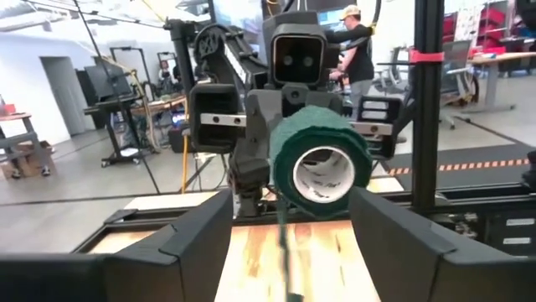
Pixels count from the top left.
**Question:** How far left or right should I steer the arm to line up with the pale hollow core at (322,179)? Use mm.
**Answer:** Right 19 mm

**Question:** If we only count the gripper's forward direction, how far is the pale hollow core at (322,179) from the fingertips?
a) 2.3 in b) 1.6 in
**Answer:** b

